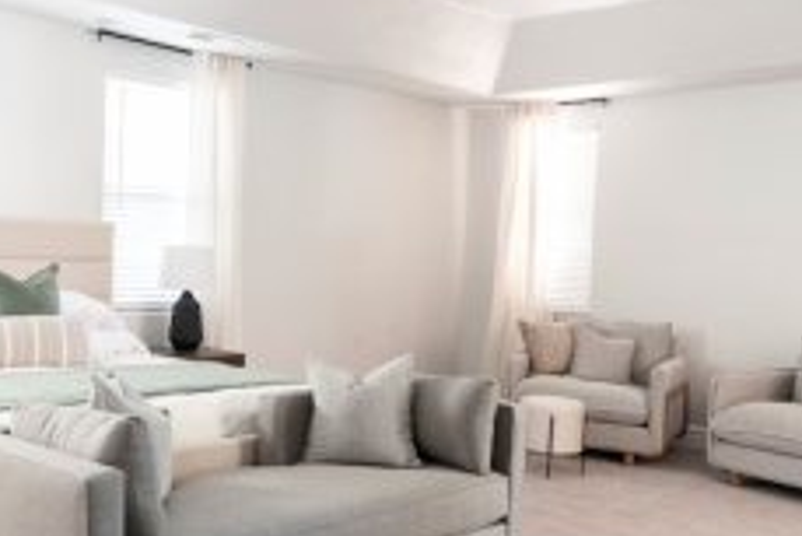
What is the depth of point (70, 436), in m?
2.711
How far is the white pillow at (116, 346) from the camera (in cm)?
507.8
